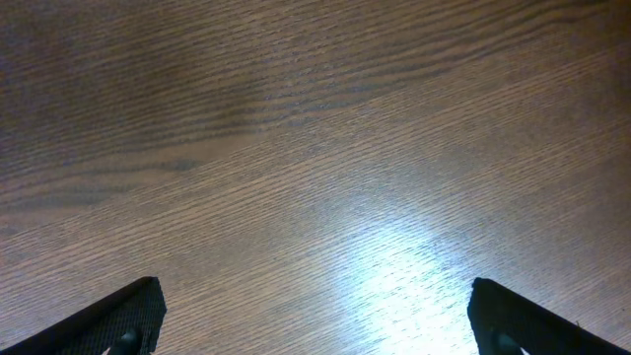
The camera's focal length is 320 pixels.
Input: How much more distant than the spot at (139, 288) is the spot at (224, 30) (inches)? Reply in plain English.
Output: Depth difference is 3.6 inches.
